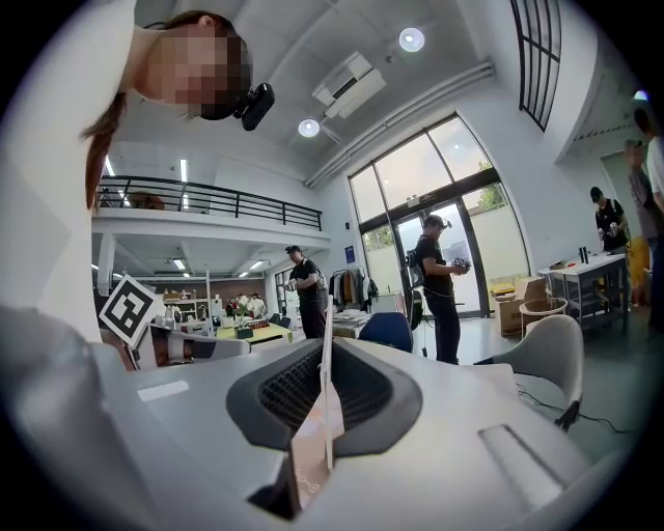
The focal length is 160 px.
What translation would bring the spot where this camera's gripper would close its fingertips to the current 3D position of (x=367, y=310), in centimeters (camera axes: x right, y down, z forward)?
(82.3, 104.6, 334.3)

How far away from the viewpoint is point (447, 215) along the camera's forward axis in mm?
2766

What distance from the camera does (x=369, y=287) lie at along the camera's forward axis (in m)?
3.432

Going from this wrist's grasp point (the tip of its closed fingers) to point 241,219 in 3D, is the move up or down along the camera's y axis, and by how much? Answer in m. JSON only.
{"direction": "up", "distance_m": 0.999}

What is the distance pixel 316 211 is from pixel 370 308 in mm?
3377

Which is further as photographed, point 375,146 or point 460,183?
point 375,146

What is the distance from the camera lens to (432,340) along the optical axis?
7.359ft

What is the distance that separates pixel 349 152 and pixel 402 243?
2899 mm

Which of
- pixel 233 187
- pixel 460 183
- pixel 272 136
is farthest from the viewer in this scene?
pixel 272 136

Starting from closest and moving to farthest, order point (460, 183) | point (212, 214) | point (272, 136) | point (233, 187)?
point (460, 183) < point (212, 214) < point (233, 187) < point (272, 136)

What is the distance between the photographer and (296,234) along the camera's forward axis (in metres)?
4.044

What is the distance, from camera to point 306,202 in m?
4.878

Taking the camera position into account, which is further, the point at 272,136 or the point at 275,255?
the point at 275,255

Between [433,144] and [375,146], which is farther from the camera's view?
[375,146]

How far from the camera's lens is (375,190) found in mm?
4052

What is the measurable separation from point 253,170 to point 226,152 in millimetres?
957

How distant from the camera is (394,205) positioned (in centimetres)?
364.0

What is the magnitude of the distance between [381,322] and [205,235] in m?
3.367

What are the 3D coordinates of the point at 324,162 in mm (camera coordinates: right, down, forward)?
(-268, -3422, 4798)

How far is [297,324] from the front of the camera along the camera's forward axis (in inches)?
226.47

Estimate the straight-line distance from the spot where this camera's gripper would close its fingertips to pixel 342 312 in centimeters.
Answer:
338.9

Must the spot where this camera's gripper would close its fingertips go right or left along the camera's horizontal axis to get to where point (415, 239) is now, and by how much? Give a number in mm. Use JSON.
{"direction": "right", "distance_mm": 1904}

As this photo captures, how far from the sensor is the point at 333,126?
3651 mm

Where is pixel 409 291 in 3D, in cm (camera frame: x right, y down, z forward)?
(177.6, 67.5, 336.0)

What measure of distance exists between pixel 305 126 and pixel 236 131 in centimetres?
240.9

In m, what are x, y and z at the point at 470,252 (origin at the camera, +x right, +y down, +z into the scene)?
(2.693, -0.197, 2.462)

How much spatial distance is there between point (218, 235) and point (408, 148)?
4.926 m
